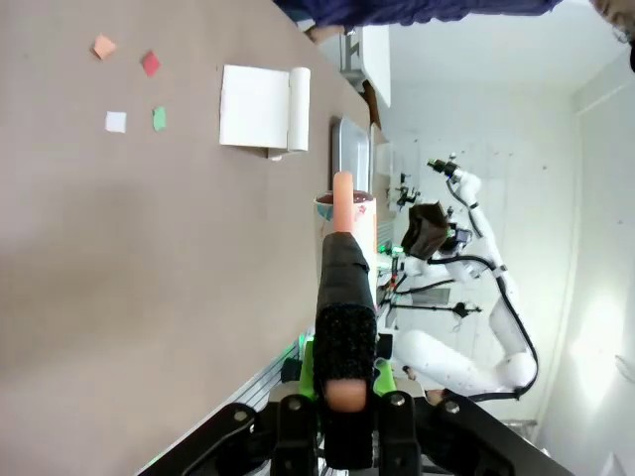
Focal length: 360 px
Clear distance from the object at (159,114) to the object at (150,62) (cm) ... 3.5
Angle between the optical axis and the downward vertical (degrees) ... 71
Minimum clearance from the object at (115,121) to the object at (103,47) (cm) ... 4.7
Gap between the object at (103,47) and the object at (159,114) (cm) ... 7.6
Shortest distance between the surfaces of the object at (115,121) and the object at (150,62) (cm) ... 5.2
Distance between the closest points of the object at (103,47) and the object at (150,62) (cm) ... 4.2
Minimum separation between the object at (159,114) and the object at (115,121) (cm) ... 3.9
